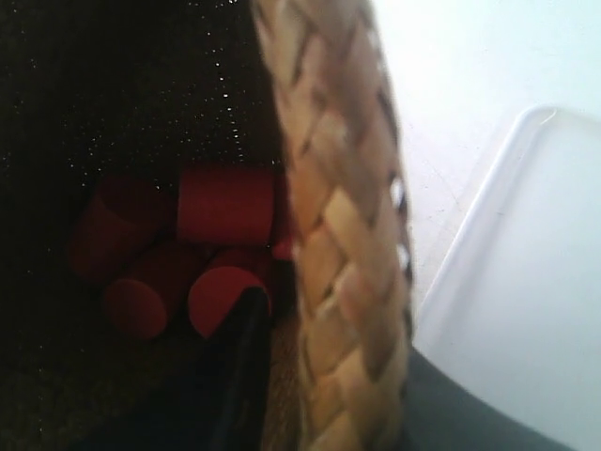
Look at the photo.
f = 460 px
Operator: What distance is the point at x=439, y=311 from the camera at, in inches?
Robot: 13.4 in.
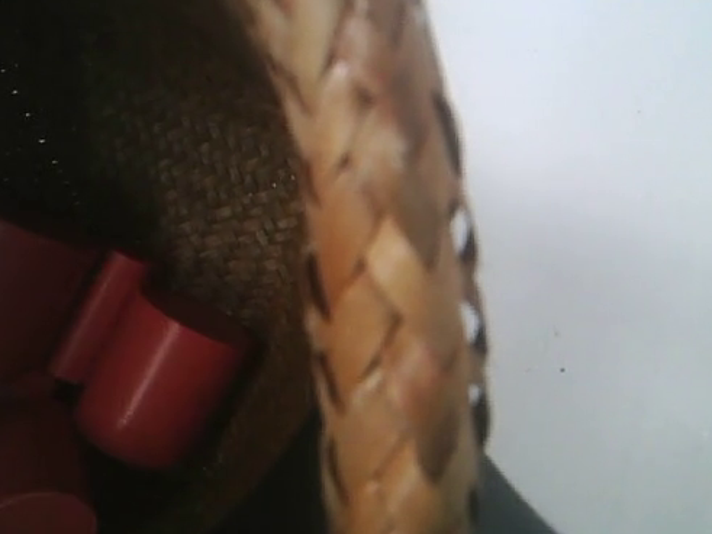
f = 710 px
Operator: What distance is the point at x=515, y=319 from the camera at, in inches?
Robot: 14.0 in.
